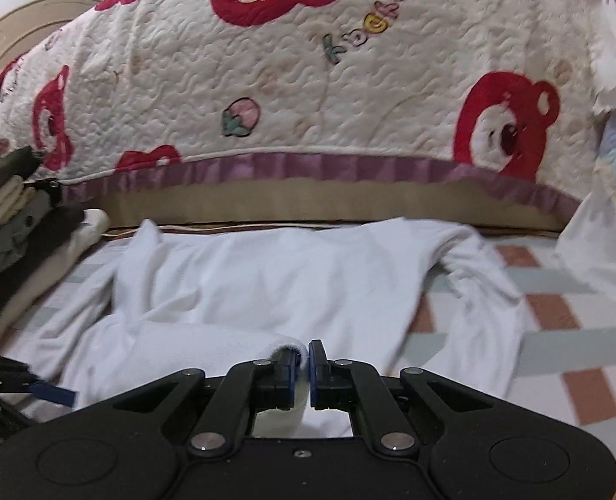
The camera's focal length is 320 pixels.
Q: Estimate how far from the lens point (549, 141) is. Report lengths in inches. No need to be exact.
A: 16 in
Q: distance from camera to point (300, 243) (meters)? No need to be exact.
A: 0.42 m
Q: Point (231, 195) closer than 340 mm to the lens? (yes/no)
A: no
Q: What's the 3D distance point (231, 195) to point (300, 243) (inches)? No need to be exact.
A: 9 in
